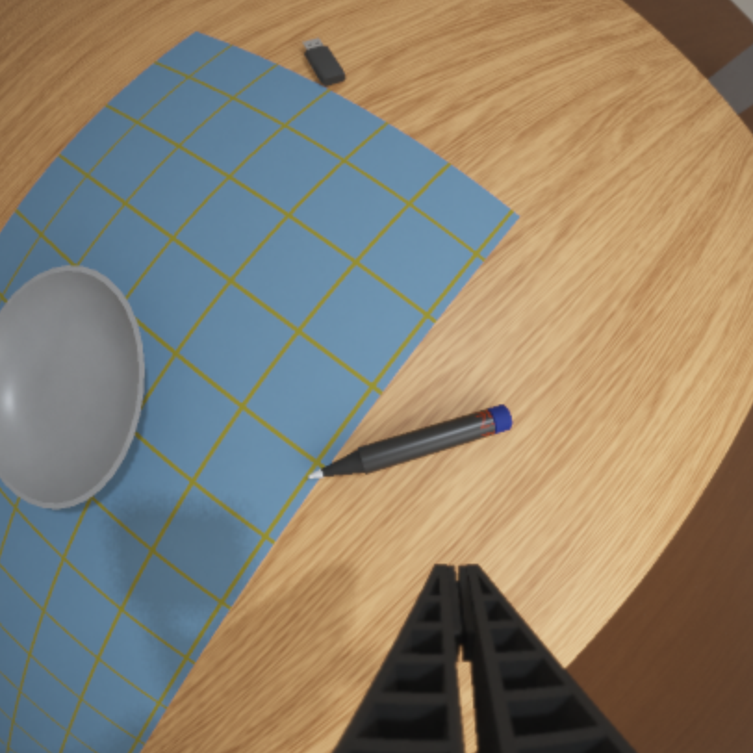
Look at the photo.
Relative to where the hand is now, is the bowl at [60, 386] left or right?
Left, judging by the image.

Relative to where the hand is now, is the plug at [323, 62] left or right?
Left, judging by the image.

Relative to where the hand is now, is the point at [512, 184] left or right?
Right, judging by the image.

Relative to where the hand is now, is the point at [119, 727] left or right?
Left, judging by the image.

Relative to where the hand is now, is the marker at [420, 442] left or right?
Left, judging by the image.

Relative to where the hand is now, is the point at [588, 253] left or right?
Right, judging by the image.

